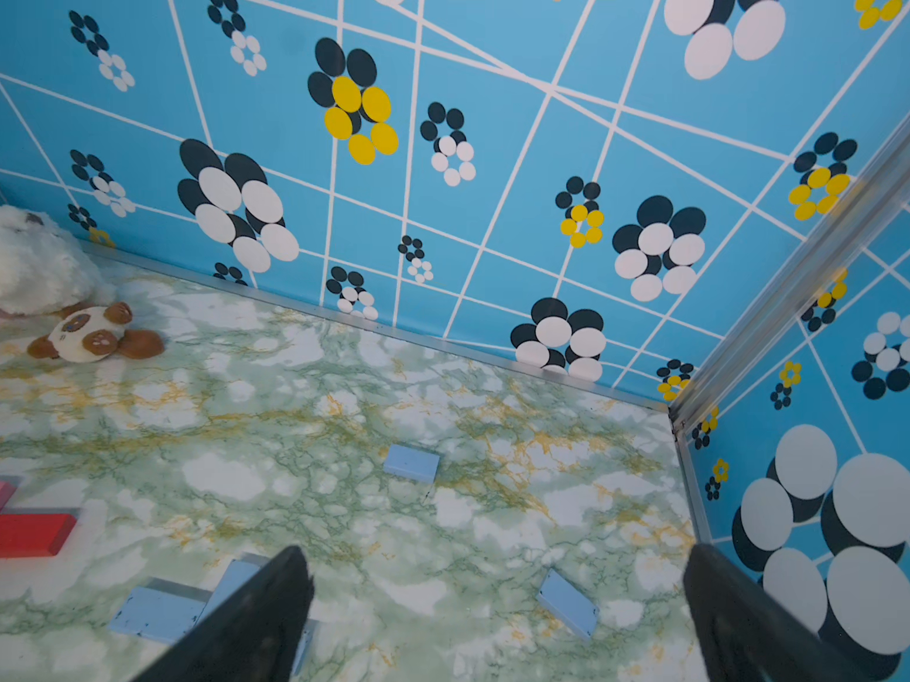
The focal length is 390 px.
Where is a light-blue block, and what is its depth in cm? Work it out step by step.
Location: (413, 464)
Opposite edges: (387, 457), (436, 470)
Size in pixels = √((436 − 387)² + (470 − 457)²) = 51 px
True size ≈ 5.9 cm
Depth = focal length × true size / size in pixels = 390 × 5.9 / 51 = 45.1 cm
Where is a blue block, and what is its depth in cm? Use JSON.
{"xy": [557, 596], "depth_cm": 40.5}
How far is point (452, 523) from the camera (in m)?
0.442
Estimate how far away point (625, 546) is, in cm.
47.8
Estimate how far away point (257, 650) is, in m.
0.084
